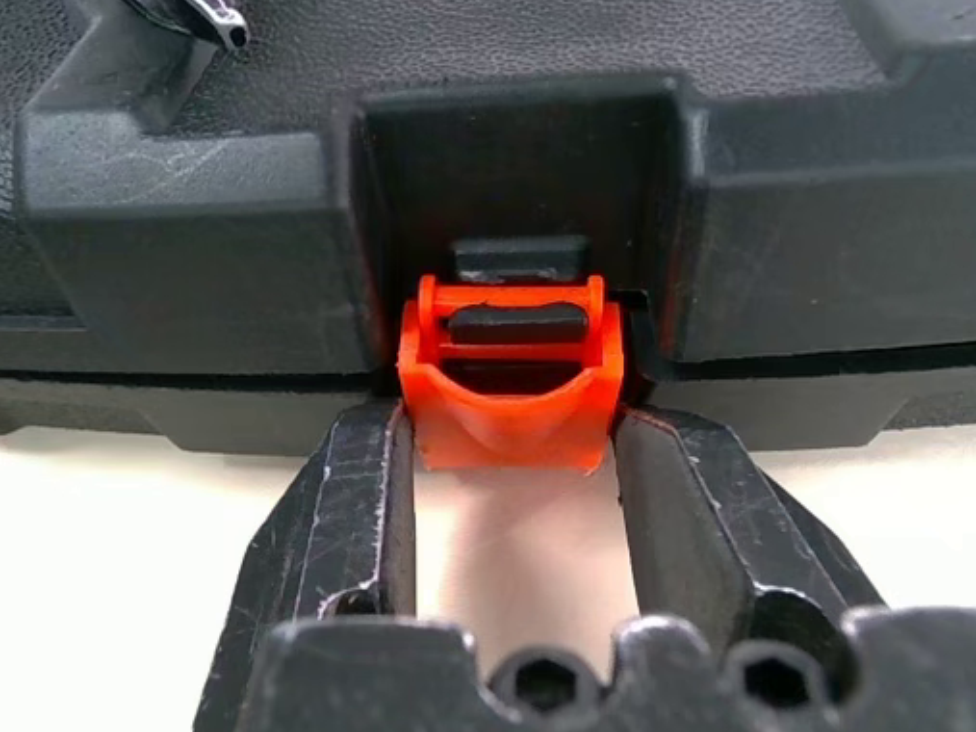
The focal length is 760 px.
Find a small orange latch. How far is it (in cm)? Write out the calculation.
Pixel: (466, 424)
Endpoints: (399, 372), (622, 372)
Apparent size = 622 - 399 = 223 px
Actual size ~ 2.6 cm
Distance = focal length * actual size / apparent size = 760 * 2.6 / 223 = 8.9 cm
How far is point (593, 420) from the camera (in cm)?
9.8
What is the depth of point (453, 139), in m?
0.080
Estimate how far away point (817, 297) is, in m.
0.082
